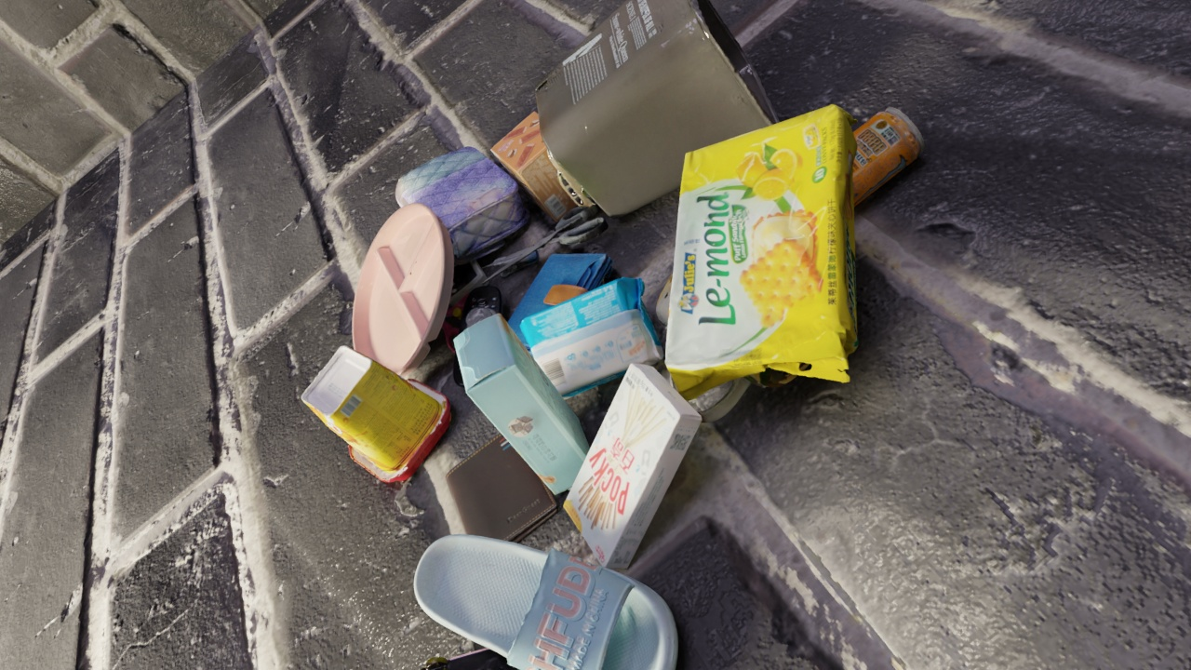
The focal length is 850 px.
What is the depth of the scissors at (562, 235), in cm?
102.9
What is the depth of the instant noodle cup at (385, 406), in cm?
94.3
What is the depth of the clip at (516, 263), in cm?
106.4
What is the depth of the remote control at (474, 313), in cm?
99.6
